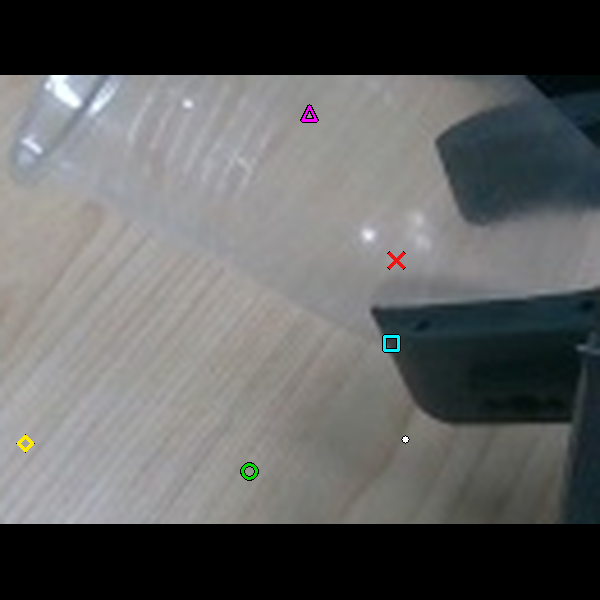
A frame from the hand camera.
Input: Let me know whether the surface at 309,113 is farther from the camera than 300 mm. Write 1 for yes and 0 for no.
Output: 0
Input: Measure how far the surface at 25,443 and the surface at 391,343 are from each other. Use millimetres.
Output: 101 mm
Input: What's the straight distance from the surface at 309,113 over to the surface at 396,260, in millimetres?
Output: 31 mm
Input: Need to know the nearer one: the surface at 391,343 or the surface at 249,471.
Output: The surface at 391,343
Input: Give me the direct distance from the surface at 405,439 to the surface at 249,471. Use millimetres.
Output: 41 mm
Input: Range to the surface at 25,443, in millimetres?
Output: 230 mm
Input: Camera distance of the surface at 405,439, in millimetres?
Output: 250 mm
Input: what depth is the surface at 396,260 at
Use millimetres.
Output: 169 mm
